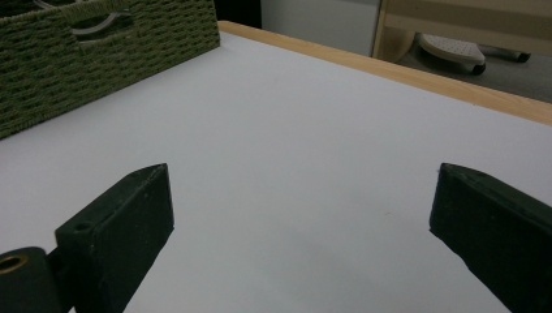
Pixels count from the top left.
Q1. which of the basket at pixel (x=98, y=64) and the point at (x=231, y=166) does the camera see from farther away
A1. basket at pixel (x=98, y=64)

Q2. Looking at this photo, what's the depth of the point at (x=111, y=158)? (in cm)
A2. 31.6

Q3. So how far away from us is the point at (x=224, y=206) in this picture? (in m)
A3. 0.259

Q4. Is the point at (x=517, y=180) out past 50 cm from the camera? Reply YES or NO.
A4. NO

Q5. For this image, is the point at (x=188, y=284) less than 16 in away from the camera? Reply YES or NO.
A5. YES

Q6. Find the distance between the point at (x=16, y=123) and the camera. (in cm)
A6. 35.4

